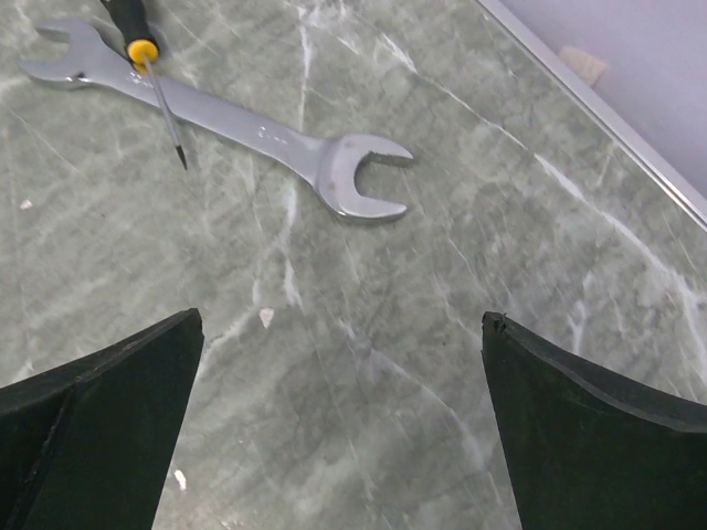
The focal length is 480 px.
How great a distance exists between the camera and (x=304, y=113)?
0.828ft

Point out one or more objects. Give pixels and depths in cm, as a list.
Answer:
- spanner [245, 127]: 24.5 cm

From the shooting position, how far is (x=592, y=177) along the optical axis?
23.9 cm

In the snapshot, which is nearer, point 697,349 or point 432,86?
point 697,349

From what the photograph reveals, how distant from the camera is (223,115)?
24.7 centimetres

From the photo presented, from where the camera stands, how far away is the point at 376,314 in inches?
8.49

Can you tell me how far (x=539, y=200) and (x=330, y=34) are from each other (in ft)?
0.487

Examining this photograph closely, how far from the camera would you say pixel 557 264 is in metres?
0.224

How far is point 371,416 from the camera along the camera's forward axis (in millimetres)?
201

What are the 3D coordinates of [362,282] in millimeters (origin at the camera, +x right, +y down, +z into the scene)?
(4, 8, 221)

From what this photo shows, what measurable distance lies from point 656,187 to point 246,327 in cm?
21.2

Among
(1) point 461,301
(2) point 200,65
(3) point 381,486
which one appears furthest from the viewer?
(2) point 200,65

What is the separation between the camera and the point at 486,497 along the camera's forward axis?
0.190 metres

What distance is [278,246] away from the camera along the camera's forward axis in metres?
0.227

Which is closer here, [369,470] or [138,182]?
[369,470]

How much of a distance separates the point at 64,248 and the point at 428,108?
7.63 inches

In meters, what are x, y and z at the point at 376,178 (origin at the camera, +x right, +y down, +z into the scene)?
(0.011, -0.043, 0.239)

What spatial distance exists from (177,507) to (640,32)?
313 mm
